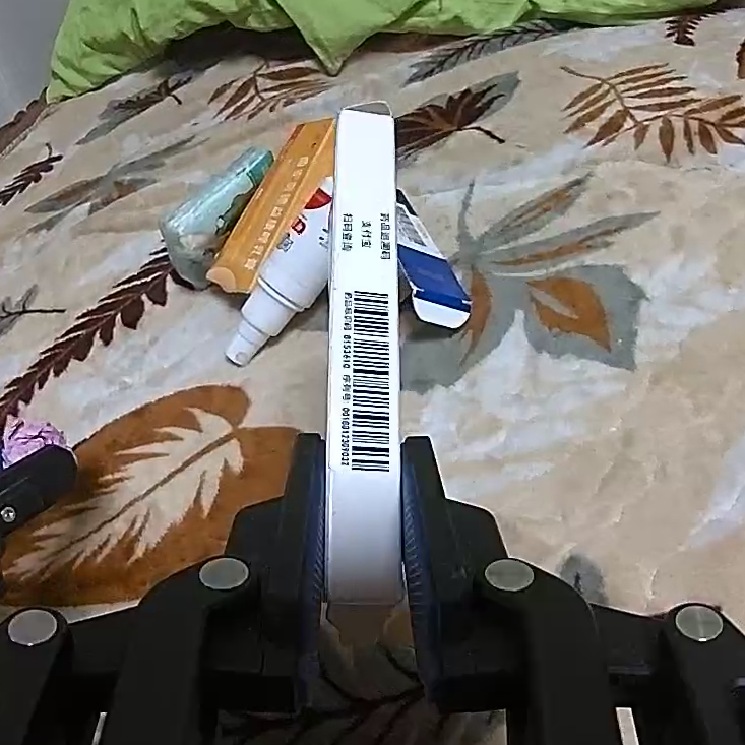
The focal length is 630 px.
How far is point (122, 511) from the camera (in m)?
0.236
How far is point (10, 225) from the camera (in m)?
0.509
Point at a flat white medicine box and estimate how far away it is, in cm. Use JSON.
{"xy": [363, 319], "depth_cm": 12.3}
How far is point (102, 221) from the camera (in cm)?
43.2
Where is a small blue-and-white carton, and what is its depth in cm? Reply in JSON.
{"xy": [434, 273], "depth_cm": 27.4}
